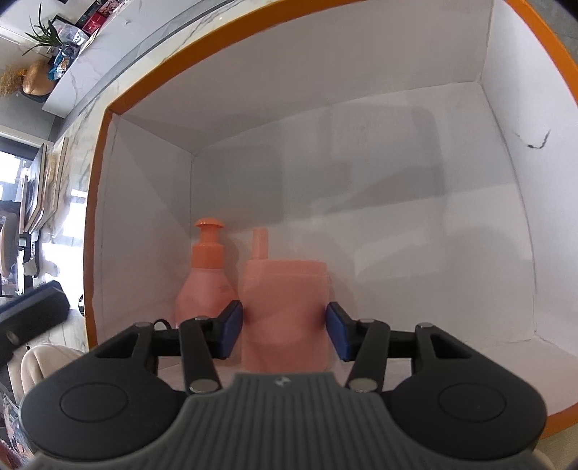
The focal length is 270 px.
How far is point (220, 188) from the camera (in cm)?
23.9
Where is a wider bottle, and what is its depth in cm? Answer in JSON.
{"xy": [285, 307], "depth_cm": 13.2}
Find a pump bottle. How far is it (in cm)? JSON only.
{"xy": [206, 286], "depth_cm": 19.6}
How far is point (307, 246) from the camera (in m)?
0.202
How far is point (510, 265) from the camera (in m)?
0.137
